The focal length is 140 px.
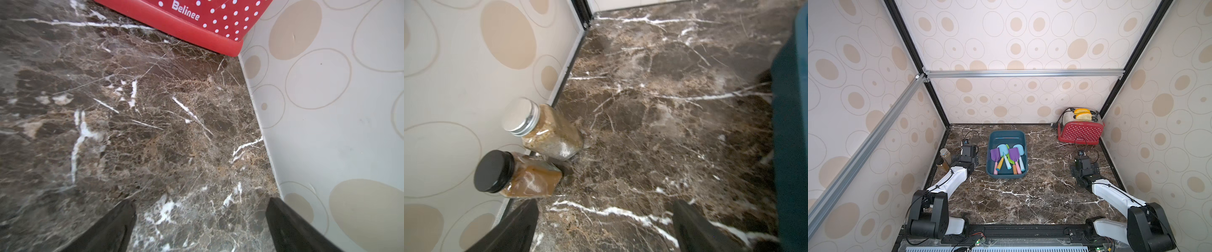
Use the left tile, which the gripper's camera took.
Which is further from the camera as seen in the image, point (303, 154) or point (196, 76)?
point (303, 154)

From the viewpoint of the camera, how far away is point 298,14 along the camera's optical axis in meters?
0.29

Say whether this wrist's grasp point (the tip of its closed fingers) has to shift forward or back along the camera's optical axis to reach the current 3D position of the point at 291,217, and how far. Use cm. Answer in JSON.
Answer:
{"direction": "back", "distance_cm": 2.1}

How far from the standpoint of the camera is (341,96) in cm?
23.9

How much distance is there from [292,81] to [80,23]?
1.235 ft

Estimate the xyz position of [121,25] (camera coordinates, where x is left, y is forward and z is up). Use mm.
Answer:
(121, 214, 141)

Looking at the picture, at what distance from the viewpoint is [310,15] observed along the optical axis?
0.897 feet

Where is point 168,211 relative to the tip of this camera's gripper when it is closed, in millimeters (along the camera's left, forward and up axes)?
(38, 70, -44)

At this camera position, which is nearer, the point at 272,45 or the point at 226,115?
the point at 226,115

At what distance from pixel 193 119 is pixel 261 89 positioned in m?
0.23

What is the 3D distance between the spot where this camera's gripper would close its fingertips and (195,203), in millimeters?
98

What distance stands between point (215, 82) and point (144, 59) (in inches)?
5.07

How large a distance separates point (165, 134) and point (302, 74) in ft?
0.96

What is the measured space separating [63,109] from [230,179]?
224 mm

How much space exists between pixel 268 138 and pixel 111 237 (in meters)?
0.35

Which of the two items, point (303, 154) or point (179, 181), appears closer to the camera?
point (179, 181)

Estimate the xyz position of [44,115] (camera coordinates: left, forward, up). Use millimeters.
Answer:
(157, 140, 10)

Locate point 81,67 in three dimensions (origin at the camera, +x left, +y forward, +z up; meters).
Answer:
(0.144, 0.170, 0.064)

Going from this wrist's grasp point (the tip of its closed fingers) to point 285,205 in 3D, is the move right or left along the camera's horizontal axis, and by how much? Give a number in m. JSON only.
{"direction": "right", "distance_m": 0.050}

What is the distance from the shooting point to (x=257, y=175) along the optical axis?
247mm

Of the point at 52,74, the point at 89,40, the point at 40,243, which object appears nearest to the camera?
the point at 40,243

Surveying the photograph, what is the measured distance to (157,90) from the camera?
0.21 metres

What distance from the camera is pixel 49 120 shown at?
5.56 inches

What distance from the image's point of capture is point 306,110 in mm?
283

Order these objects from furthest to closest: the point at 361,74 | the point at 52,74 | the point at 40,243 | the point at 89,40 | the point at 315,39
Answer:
the point at 315,39 → the point at 361,74 → the point at 89,40 → the point at 52,74 → the point at 40,243

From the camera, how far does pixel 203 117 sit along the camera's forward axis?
233 millimetres

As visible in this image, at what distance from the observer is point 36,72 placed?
0.488ft
